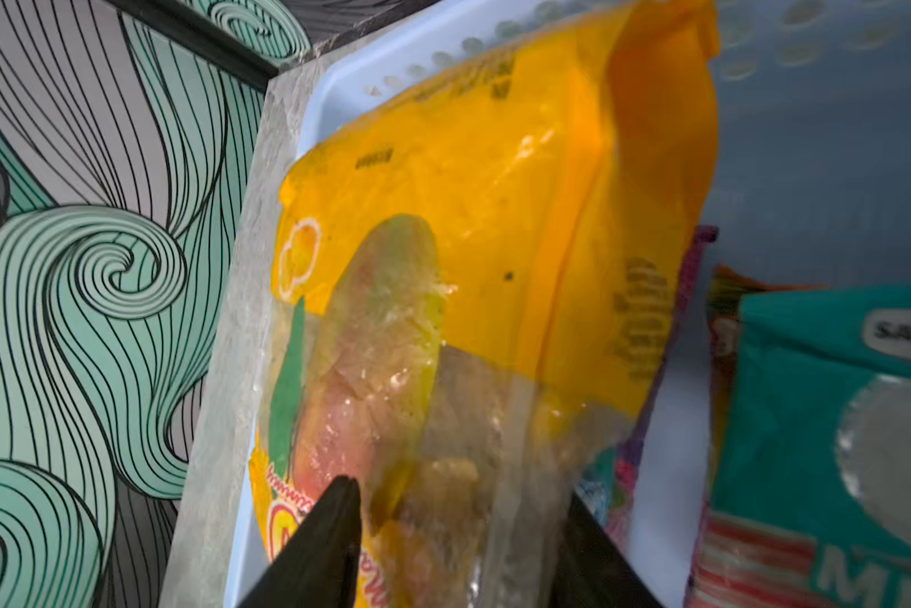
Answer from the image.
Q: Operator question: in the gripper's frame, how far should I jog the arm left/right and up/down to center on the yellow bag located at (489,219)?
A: Right: 1.0 centimeters / up: 7.3 centimeters.
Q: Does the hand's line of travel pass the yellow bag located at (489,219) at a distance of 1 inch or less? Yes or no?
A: No
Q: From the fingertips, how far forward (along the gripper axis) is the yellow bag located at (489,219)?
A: Approximately 1.3 centimeters.
